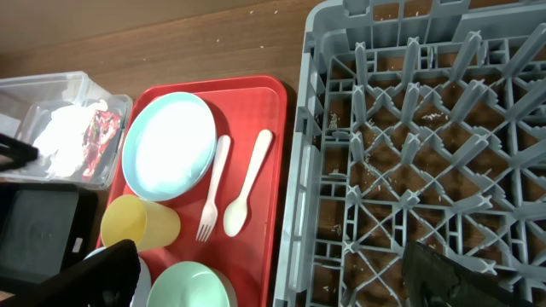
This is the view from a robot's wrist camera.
How far forward along the gripper's axis does the red tray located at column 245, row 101 sit relative to the gripper's fingertips? Use a full sentence.
=> Along where the gripper points, the separation between its tips and the red tray is 36.1 centimeters.
Would moving the gripper 16 centimeters in its pointing direction leave it still before the small yellow cup? Answer yes or no.
=> Yes.
left or right to line up w/ the small yellow cup? Use a full sentence.
=> The lateral correction needed for the small yellow cup is to the left.
